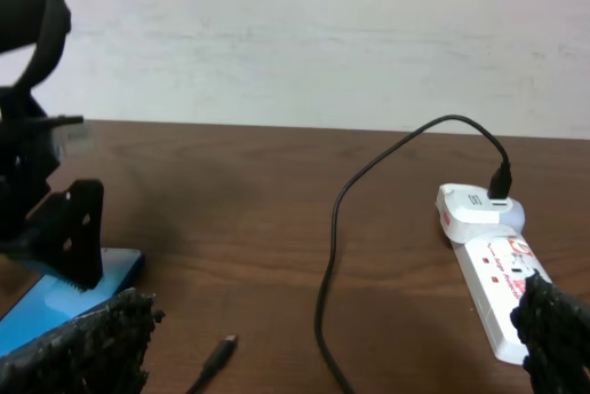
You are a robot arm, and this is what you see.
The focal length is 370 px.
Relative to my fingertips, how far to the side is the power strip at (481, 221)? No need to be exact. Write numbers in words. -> Fourteen centimetres right.
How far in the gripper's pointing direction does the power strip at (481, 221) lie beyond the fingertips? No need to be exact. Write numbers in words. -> Twenty-one centimetres.
